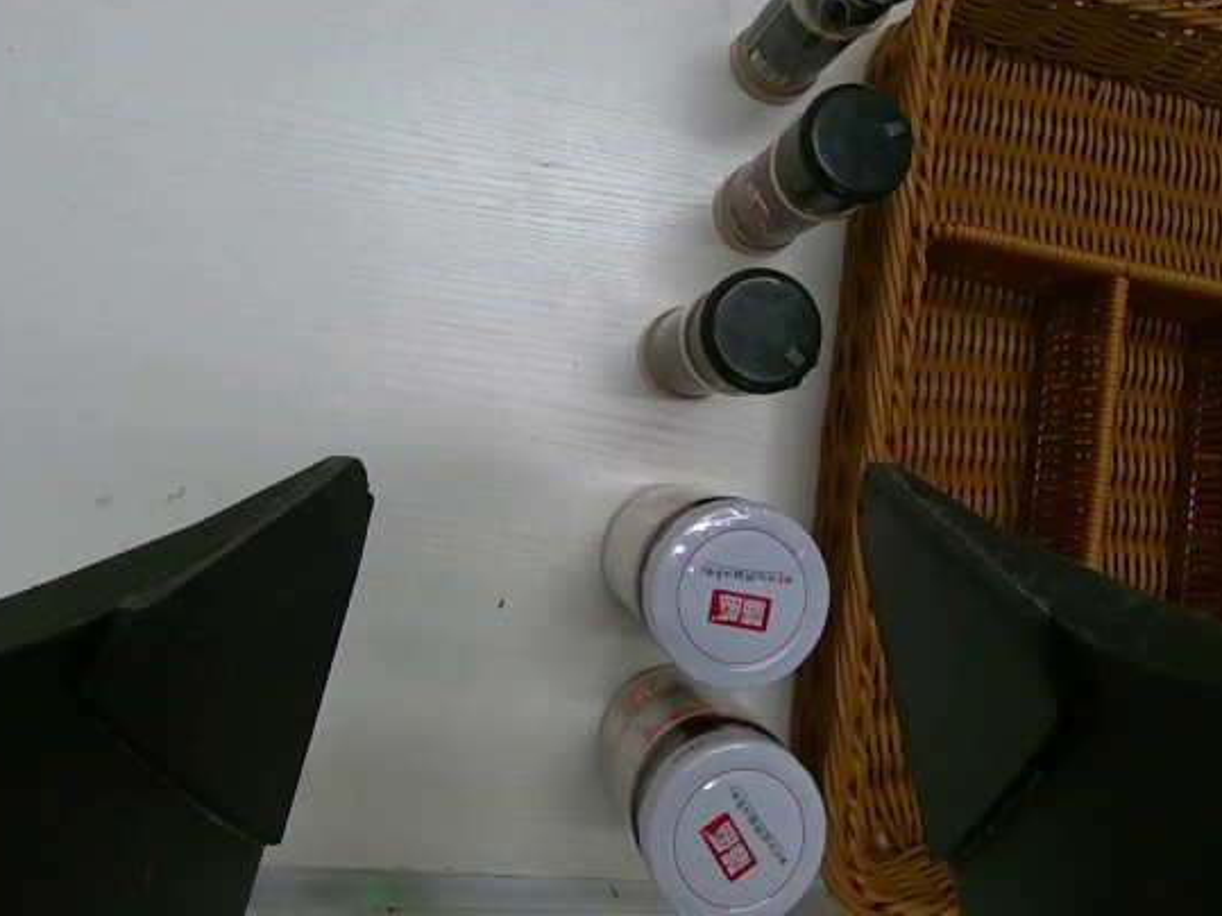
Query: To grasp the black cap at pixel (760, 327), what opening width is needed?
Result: 40 millimetres
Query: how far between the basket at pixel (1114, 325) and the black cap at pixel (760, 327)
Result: Looks like 178 millimetres.
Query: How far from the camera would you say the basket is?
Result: Estimated at 365 millimetres.
